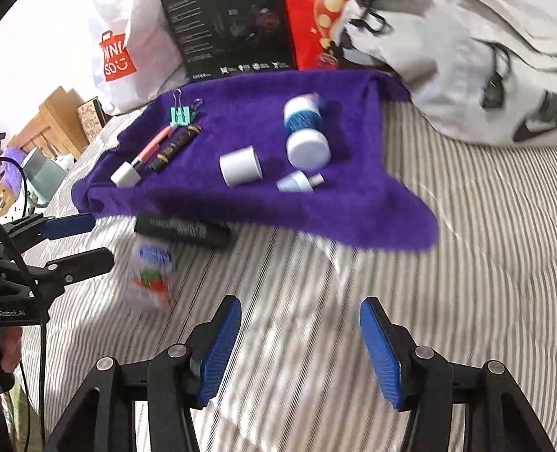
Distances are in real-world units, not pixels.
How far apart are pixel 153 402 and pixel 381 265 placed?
0.529ft

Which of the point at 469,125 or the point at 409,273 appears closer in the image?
the point at 409,273

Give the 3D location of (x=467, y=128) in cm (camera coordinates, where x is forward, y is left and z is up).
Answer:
(19.2, -18.7, 10.1)

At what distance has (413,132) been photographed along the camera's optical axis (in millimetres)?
238

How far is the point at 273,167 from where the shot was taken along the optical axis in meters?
0.239

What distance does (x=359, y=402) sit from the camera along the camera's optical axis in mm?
124

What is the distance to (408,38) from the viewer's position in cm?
17.8

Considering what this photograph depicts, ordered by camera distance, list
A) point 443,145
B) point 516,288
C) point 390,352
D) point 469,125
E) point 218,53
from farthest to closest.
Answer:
point 218,53 → point 443,145 → point 469,125 → point 516,288 → point 390,352

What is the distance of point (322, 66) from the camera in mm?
321

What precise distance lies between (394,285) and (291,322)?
0.075 metres

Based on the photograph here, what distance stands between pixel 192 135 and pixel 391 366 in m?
0.314

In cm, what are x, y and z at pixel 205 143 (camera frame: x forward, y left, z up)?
(28.8, 8.8, 9.9)

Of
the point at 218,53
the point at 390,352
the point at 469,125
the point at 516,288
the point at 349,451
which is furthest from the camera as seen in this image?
the point at 218,53

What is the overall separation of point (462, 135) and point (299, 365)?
0.263 m

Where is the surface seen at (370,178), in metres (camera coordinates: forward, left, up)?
(0.166, -0.062, 0.033)

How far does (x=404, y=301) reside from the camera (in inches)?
5.99

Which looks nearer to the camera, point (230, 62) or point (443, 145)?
point (443, 145)

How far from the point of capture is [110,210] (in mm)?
264

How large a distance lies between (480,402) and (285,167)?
226 millimetres

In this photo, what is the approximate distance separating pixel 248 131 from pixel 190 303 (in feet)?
0.647

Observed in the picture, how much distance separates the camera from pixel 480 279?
0.143 meters

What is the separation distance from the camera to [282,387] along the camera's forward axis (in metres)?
0.140

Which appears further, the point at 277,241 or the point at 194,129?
the point at 194,129
